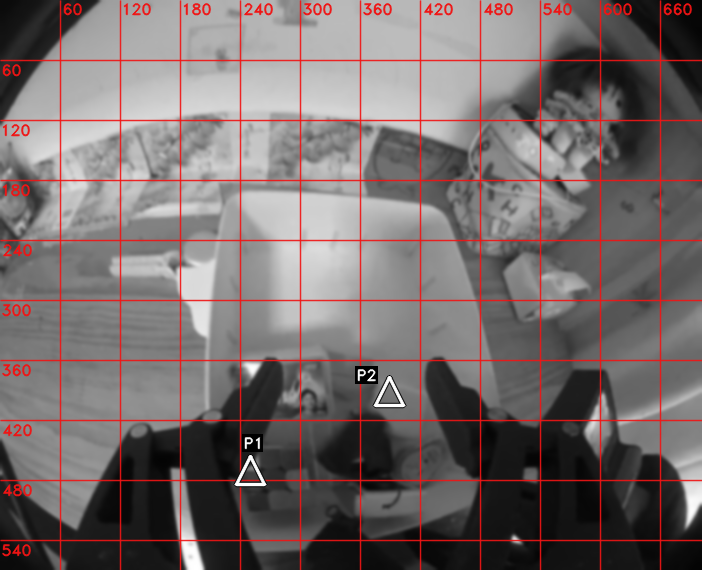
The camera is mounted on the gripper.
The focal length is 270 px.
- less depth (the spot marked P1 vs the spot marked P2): The spot marked P1
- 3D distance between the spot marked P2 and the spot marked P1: 15 centimetres
